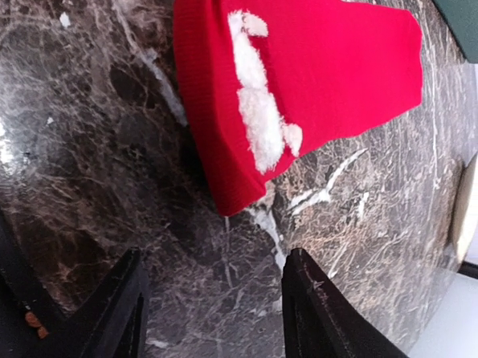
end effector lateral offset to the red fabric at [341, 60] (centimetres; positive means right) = 6.3
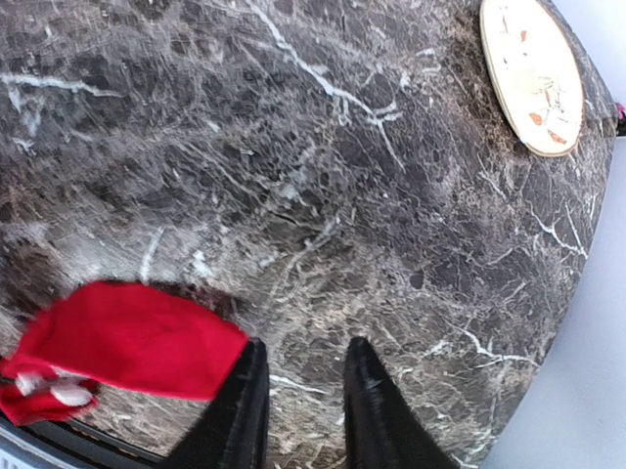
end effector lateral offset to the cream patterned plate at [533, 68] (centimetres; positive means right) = 25.5
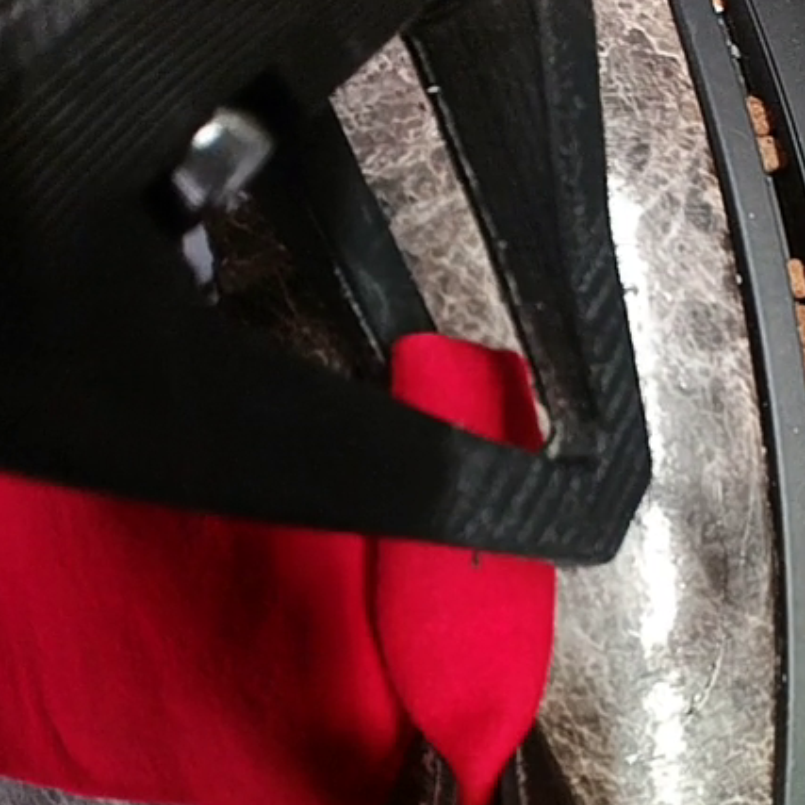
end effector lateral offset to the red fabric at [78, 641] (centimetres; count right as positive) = -7.0
